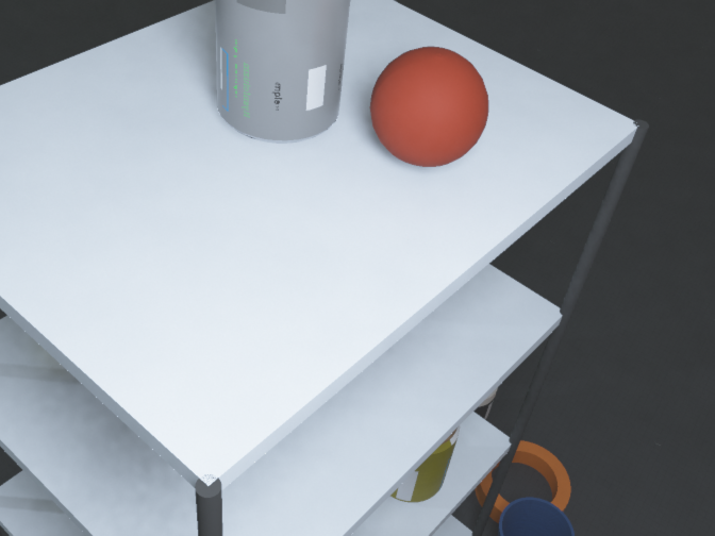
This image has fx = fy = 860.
What's the range from the camera to point x=378, y=164? A rough figure will do.
=> The camera is 20in from point x=378, y=164.
Report the depth difference of point x=32, y=356 with respect to the ball at x=429, y=106. A rough figure will do.
=> by 6in
Is it point x=445, y=154 or point x=522, y=531 that's closer to the camera?
=> point x=445, y=154
what is distance of point x=40, y=258 to the camera
A rough figure will do.
=> Estimated at 16in.
Which of these two is further from the camera: point x=504, y=501, point x=616, y=84?
=> Point x=616, y=84, by depth.
